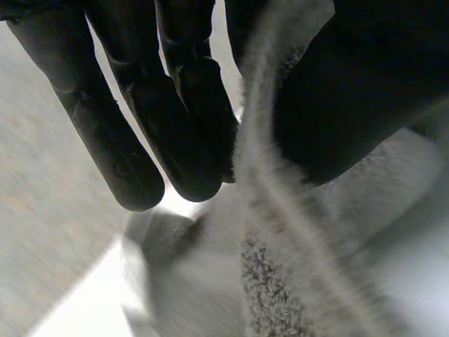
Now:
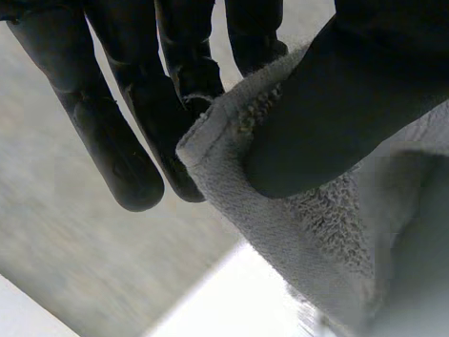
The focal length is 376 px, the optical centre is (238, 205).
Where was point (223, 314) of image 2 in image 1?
[88, 320]
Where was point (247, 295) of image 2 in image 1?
[114, 296]
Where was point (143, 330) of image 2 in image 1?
out of view
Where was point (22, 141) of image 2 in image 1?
out of view
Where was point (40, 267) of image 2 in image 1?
out of view
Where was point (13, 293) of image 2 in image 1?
out of view
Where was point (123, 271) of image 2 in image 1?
out of view
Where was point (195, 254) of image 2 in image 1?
[63, 261]
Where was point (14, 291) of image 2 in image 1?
out of view
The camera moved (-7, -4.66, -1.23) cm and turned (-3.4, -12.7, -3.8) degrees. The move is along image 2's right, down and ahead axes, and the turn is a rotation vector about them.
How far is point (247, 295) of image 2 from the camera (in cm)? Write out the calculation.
In image 1: (114, 296)
Lens distortion: small
With the camera's turn undone = (114, 296) rotated by (3.4, 12.7, 3.8) degrees = (198, 264)
Disparity in x = 198 − 247 = -49 px
Pixels from centre = 198 − 238 = -40 px
Depth = (focal length × move right − pixels from centre × move ahead) ÷ disparity = (376 × (-7) − (-40) × (-1.23)) ÷ (-49) = (-2632 − 49.2) ÷ (-49) = -2681.2 ÷ (-49) = 54.7 cm
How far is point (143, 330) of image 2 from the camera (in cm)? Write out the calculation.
In image 1: out of view, so can't triangulate
Depth by eye ≈ 64.6 cm
